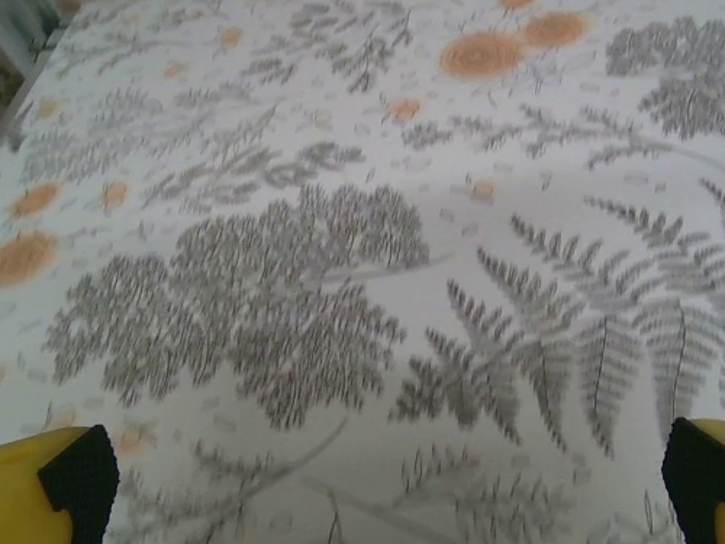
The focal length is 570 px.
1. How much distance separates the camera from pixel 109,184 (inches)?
11.1 inches or so.
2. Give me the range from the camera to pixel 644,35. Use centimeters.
I'd say 26.4 centimeters.
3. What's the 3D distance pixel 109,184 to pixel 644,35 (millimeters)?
Somewhere around 274 millimeters.
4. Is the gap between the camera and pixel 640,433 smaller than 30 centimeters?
Yes
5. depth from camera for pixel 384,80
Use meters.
0.286 meters.
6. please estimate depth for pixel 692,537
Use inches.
Its depth is about 3.5 inches.
